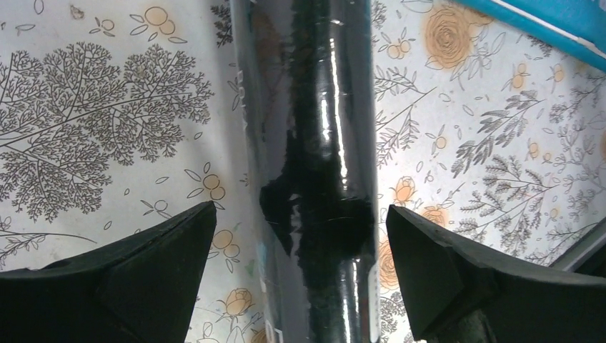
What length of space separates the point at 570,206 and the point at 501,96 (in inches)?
5.40

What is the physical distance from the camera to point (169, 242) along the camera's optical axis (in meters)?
0.102

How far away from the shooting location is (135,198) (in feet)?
0.569

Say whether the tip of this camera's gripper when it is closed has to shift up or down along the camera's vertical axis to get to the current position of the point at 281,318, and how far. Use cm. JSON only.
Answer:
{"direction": "down", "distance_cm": 4.8}

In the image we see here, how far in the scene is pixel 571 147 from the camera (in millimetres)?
278

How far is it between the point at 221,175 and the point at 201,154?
0.056 ft

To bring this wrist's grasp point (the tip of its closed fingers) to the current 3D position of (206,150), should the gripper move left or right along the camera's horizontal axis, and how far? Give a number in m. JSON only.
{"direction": "left", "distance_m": 0.056}

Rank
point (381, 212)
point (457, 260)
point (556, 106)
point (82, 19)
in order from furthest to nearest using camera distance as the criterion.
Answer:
1. point (556, 106)
2. point (381, 212)
3. point (82, 19)
4. point (457, 260)

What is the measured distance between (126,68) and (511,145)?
286 millimetres

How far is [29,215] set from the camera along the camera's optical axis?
15.9 cm

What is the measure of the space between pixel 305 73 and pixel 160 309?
9.5 cm

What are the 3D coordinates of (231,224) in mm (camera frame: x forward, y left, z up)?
(192, 46, -31)

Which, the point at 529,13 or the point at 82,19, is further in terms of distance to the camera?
the point at 529,13

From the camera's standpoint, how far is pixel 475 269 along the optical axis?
7.5 cm

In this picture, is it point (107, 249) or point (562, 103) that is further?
point (562, 103)

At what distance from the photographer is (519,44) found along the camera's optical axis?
0.245 metres

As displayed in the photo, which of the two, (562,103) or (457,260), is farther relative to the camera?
(562,103)

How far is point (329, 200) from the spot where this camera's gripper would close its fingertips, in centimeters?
2.8

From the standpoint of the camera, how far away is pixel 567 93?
0.268 metres

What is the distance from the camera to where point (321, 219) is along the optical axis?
4.99 inches

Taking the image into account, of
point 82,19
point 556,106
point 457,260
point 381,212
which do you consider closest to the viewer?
point 457,260

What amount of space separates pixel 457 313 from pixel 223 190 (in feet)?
0.466

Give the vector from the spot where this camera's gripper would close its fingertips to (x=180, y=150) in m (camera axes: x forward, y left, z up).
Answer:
(0.028, 0.070, 0.033)

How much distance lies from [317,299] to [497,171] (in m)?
0.204

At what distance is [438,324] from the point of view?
0.309 feet

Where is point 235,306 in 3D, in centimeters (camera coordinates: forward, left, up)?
(19.9, 4.5, -8.5)

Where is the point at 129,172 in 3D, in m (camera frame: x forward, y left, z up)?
(0.171, 0.098, 0.001)
